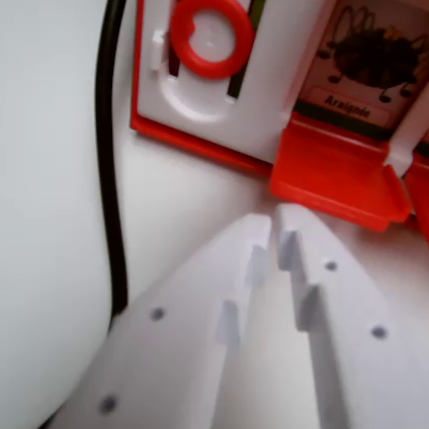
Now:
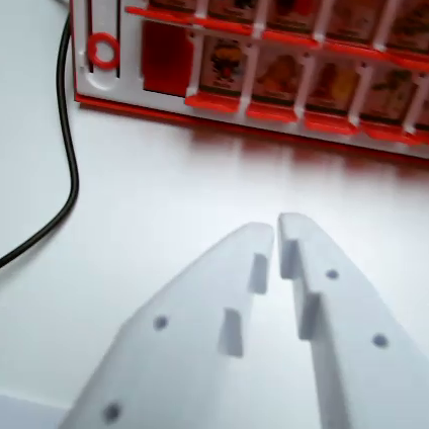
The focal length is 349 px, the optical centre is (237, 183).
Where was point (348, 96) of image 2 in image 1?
out of view
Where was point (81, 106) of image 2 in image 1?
[139, 137]
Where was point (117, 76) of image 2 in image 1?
[233, 95]
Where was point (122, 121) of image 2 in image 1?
[221, 178]
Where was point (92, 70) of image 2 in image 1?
[176, 73]
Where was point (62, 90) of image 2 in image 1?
[106, 108]
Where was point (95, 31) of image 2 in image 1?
out of view
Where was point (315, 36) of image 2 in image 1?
out of view
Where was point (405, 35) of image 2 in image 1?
out of view
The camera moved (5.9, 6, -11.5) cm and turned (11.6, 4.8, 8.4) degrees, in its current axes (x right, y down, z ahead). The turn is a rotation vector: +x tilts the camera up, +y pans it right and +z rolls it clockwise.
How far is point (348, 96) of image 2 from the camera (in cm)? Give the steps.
Match in image 1: out of view, so can't triangulate
Depth by eye: about 19.9 cm
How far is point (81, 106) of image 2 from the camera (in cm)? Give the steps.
Match in image 1: (139, 137)
Lens distortion: small
Without the rotation = (139, 137) rotated by (-11.6, -4.8, -8.4) degrees = (106, 225)
Shift in y = 225 - 106 = 119 px
Pixels from centre = 225 - 183 = 42 px
Depth = (focal length * move down - pixels from centre * move ahead) / shift = (349 * 6 - 42 * (-11.5)) / 119 = (2094 - (-483)) / 119 = 2577 / 119 = 21.7 cm
